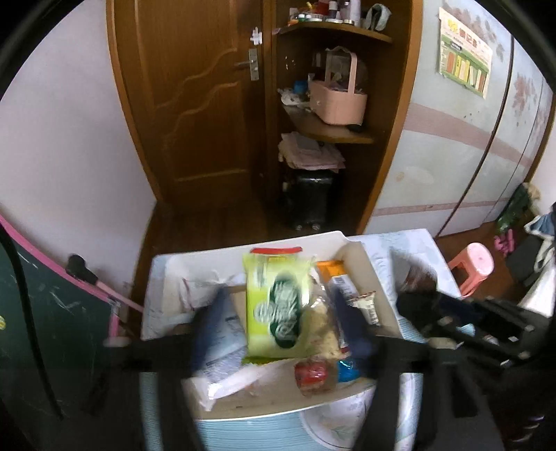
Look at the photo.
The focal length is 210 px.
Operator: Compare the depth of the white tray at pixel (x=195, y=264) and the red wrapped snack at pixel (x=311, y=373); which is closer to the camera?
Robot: red wrapped snack
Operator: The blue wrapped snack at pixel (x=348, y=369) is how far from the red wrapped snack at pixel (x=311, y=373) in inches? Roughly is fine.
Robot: 2
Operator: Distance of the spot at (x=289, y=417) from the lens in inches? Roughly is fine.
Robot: 9
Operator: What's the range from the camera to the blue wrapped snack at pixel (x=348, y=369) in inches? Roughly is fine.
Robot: 9
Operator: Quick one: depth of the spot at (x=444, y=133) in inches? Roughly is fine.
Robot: 25
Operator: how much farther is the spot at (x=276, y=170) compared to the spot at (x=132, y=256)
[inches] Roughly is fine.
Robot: 14
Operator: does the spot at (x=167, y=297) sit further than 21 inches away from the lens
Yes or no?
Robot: no
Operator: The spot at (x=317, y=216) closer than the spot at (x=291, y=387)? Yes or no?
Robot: no
